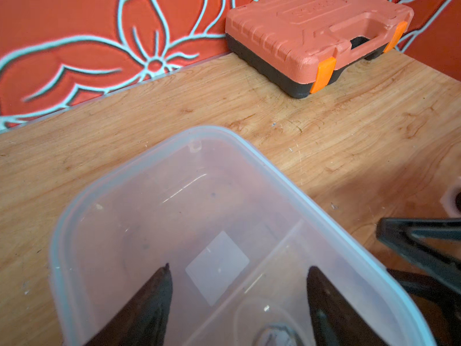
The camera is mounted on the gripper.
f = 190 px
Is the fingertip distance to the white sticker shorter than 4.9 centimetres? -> no
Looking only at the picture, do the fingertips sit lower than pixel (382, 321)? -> no
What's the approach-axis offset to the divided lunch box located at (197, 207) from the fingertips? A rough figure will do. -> approximately 9 centimetres
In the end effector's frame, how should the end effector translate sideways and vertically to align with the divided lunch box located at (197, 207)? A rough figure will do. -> left: 4 centimetres / down: 3 centimetres
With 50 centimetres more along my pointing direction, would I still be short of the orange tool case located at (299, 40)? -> no
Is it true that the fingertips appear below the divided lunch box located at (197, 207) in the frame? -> yes
